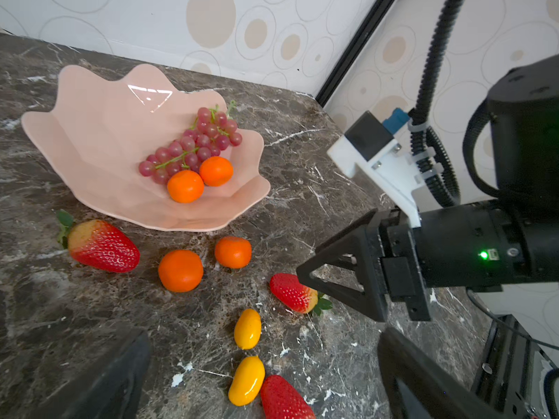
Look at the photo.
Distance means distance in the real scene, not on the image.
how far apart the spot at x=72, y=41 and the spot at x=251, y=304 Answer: roughly 19.1 inches
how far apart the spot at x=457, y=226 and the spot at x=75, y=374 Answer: roughly 11.8 inches
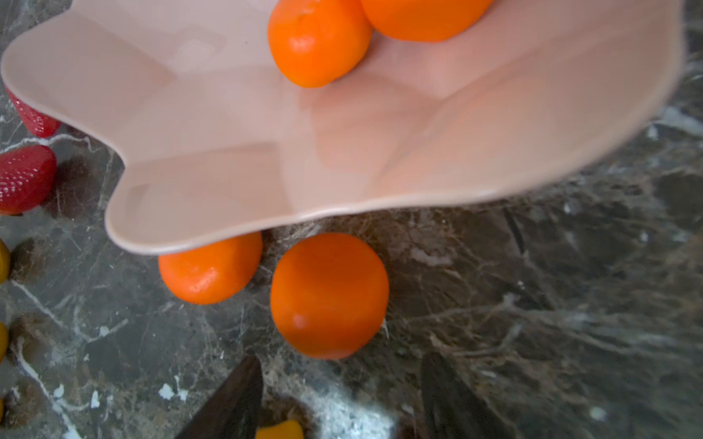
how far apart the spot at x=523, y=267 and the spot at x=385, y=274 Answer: roughly 2.0 inches
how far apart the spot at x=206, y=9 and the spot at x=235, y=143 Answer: roughly 3.4 inches
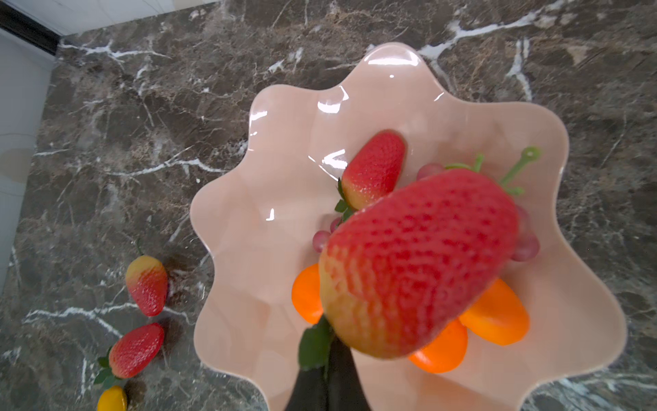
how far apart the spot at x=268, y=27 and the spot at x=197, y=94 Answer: roughly 4.6 inches
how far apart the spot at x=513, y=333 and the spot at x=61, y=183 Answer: roughly 22.0 inches
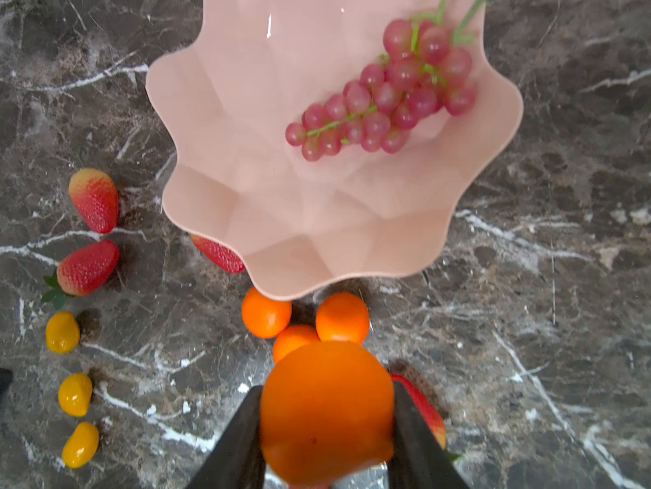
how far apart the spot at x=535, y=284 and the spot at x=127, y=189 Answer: roughly 15.3 inches
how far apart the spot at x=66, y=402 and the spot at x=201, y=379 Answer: roughly 5.3 inches
